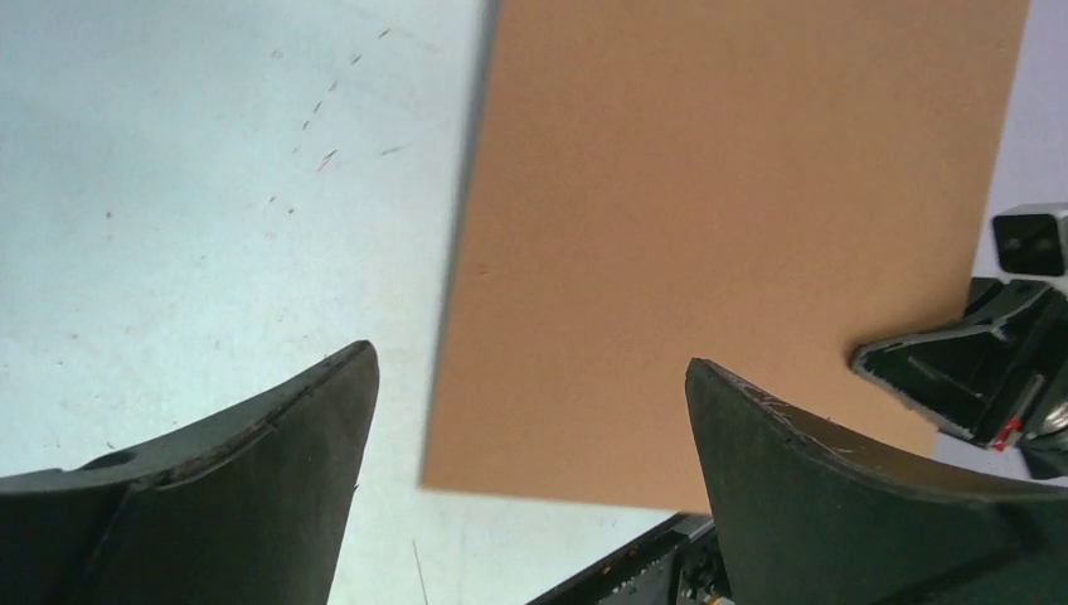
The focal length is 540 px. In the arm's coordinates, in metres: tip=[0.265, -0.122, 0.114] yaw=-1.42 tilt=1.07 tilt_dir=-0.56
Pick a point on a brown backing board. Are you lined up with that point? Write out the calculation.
Brown backing board: pixel (739, 145)
Spot straight below the gripper: (324, 321)
Error right in the image: about 0.192 m
Error up in the image: about 0.080 m
Image right, in the arm's axes = (cos(yaw), sin(yaw)) = (cos(-1.42), sin(-1.42)) = (0.150, -0.989)
Image up, in the arm's axes = (-sin(yaw), cos(yaw)) = (0.989, 0.150)
Move = error right * image right + error up * image up = 0.192 * (0.150, -0.989) + 0.080 * (0.989, 0.150) = (0.108, -0.178) m
Goal = tip + move = (0.265, -0.122) + (0.108, -0.178) = (0.373, -0.300) m
Distance to move = sqrt(0.108^2 + (-0.178)^2) = 0.208 m
Lined up (within 0.02 m)? 0.208 >= 0.02, so no
